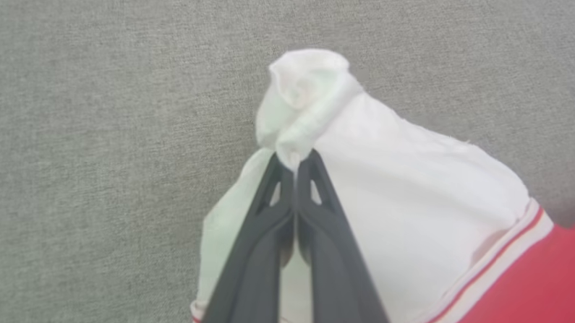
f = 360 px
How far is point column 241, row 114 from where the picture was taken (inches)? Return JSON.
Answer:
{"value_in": 8.0}
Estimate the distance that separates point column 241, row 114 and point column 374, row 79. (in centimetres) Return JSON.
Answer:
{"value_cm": 8.7}
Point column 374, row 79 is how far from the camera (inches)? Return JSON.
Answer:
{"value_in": 8.6}
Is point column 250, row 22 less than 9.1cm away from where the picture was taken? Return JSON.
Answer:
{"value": false}
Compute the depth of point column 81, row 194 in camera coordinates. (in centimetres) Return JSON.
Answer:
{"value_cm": 18.2}
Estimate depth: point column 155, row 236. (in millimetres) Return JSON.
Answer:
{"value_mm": 180}
